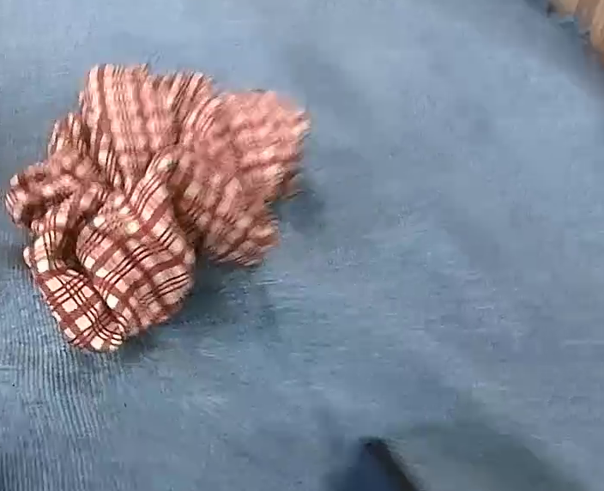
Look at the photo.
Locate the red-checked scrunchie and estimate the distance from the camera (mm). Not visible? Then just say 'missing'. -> (x=155, y=196), 108mm
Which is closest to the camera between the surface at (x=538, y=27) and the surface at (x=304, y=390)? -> the surface at (x=304, y=390)
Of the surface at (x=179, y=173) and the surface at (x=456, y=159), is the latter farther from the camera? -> yes
